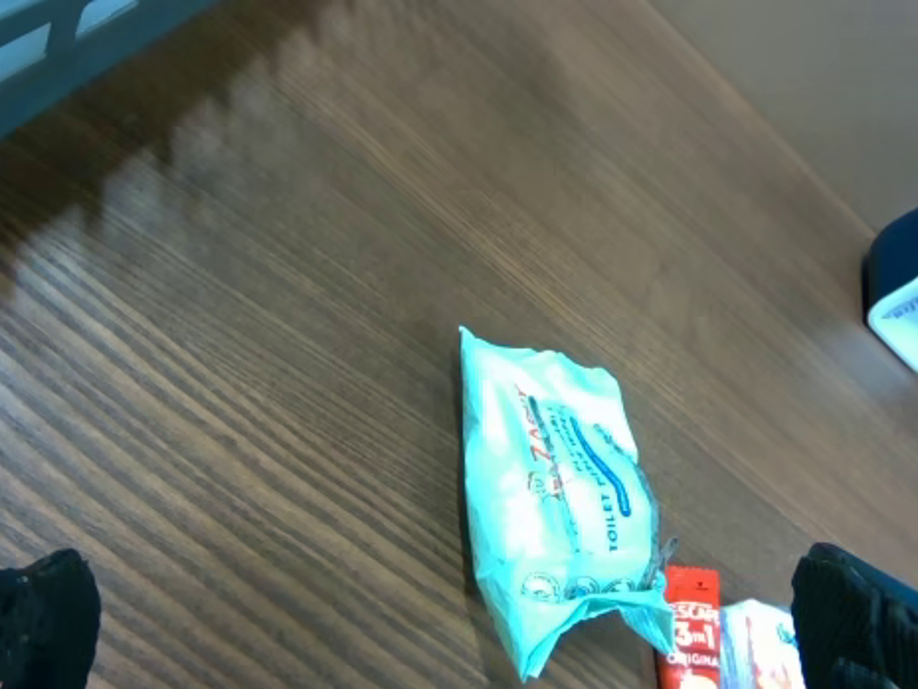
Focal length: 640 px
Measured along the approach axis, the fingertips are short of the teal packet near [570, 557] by 3.2 in.
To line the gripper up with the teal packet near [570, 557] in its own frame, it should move 1.4 in to the right and 2.8 in down.
